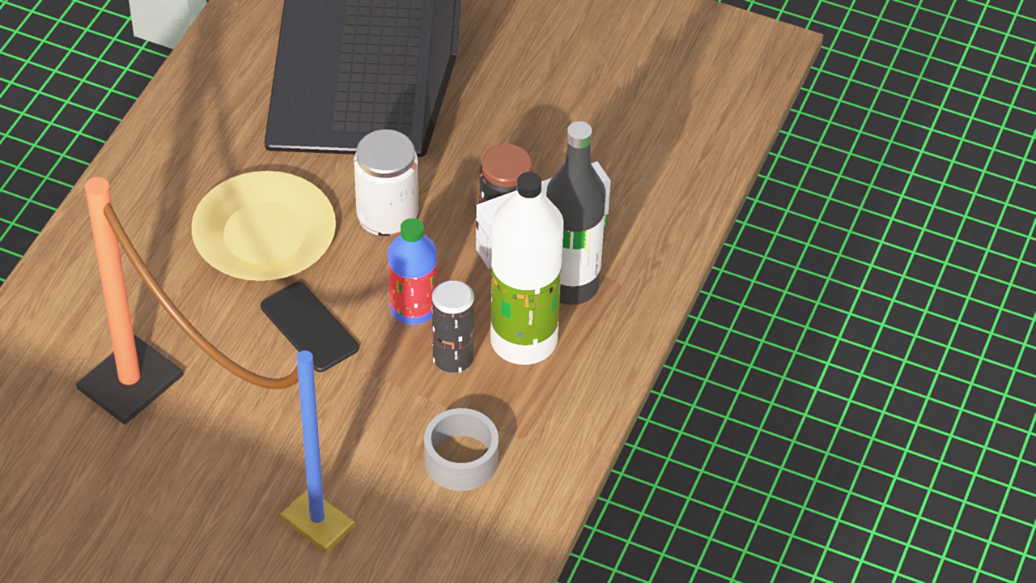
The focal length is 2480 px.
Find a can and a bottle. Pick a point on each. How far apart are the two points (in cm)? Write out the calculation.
Can: at (452, 326), depth ≈ 313.5 cm
Bottle: at (526, 274), depth ≈ 308.3 cm
Gap across the image ≈ 11.4 cm
Depth gap = 313.5 − 308.3 = 5.2 cm
Distance = √(gap across the image² + depth gap²) = √(11.4² + 5.2²) = 12.5 cm
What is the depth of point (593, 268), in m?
3.250
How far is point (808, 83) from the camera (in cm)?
458.4
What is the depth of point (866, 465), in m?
4.048
